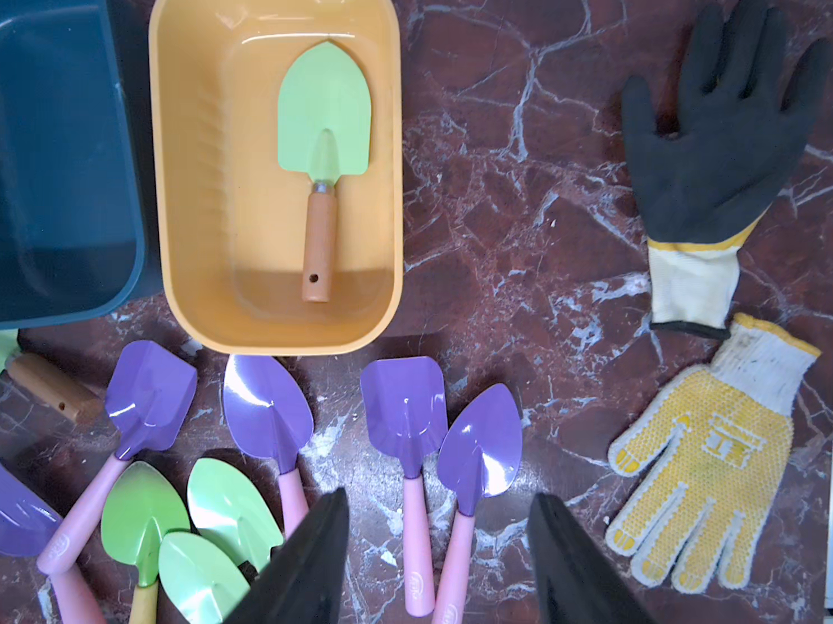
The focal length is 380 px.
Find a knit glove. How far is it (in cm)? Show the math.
Position in the image: (709, 177)
Endpoints: (623, 126), (779, 190)
Size in pixels = √((779 - 623)² + (190 - 126)²) = 169 px
Real size ≈ 12.6 cm
Distance = focal length × real size / size in pixels = 380 × 12.6 / 169 = 28.3 cm
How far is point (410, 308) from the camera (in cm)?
32.8
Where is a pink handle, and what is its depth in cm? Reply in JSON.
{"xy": [68, 540], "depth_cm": 31.7}
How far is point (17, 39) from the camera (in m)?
0.30
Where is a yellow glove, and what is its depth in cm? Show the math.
Position in the image: (716, 418)
Endpoints: (655, 585), (744, 314)
Size in pixels = √((744 - 655)² + (585 - 314)²) = 285 px
Real size ≈ 23.5 cm
Distance = focal length × real size / size in pixels = 380 × 23.5 / 285 = 31.3 cm
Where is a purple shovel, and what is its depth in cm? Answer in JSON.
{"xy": [484, 441], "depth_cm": 32.7}
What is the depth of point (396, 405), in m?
0.32
